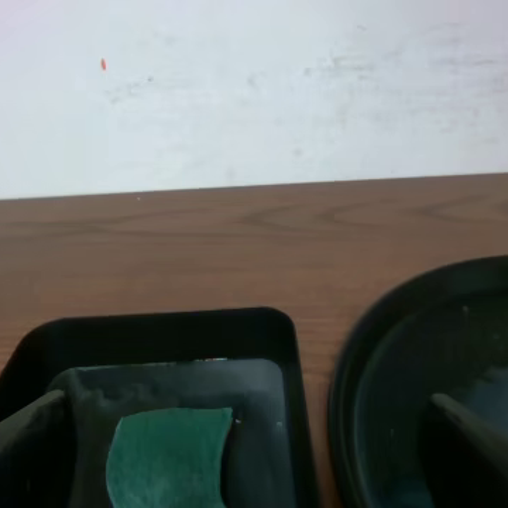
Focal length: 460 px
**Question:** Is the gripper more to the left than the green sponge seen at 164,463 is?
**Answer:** no

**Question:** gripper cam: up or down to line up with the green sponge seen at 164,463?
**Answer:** down

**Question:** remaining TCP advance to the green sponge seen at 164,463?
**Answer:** about 9.4 centimetres

